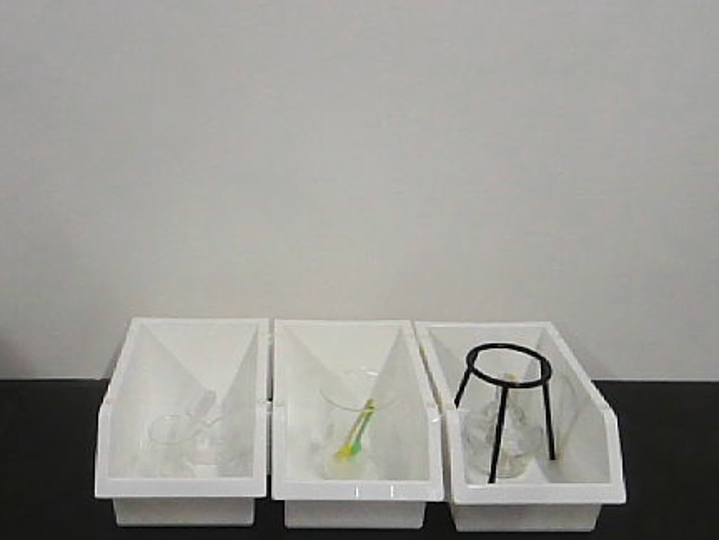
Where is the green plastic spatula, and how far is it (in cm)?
(357, 449), 84.7 cm
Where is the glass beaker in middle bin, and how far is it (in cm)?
(353, 439), 83.4 cm
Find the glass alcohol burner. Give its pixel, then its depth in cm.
(481, 397), 93.9 cm
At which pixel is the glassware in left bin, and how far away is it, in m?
(185, 440), 0.879 m
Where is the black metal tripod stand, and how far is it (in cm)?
(471, 354), 91.0 cm
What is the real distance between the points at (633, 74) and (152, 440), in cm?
64.9
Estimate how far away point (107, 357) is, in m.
1.000
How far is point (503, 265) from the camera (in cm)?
95.0
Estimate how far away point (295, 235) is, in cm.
94.2
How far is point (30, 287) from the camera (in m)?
0.965
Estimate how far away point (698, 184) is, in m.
0.917
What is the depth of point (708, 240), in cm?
94.3
